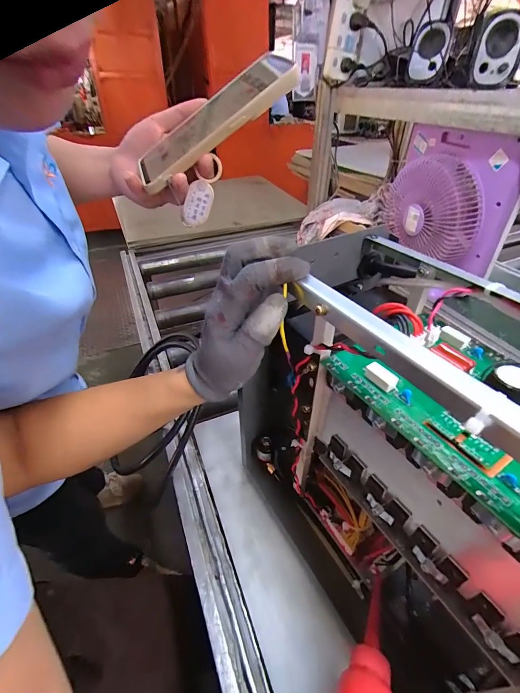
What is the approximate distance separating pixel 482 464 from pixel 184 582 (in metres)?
0.518

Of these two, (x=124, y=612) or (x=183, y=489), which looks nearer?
(x=183, y=489)

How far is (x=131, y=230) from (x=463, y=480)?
1.149 meters

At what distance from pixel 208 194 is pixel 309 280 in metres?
0.131

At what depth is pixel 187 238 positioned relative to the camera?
1.078 meters

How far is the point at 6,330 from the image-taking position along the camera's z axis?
169mm

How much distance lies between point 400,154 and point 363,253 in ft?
3.601

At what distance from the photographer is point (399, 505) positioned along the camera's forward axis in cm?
24.6

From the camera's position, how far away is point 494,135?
60.6 centimetres

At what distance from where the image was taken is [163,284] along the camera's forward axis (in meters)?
0.905

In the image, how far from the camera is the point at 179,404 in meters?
0.301

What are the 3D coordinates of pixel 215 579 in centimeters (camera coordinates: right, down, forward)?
(-5.0, 25.8, 35.4)

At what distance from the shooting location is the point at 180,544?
1.466m

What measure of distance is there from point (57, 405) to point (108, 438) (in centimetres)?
5.8

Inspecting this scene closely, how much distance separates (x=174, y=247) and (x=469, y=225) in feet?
2.805

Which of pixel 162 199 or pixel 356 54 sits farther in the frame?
pixel 356 54

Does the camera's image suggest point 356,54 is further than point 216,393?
Yes

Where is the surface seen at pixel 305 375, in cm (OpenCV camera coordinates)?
(3.9, 2.5, 27.6)

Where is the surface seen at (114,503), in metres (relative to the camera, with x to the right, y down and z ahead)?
(-0.503, 0.543, 1.103)

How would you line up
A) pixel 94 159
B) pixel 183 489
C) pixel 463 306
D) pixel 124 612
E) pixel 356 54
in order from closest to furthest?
pixel 94 159, pixel 183 489, pixel 124 612, pixel 463 306, pixel 356 54

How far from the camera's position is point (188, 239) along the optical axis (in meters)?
1.081

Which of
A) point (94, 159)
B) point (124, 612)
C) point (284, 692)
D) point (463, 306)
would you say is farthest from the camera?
point (463, 306)

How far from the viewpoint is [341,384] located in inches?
9.64
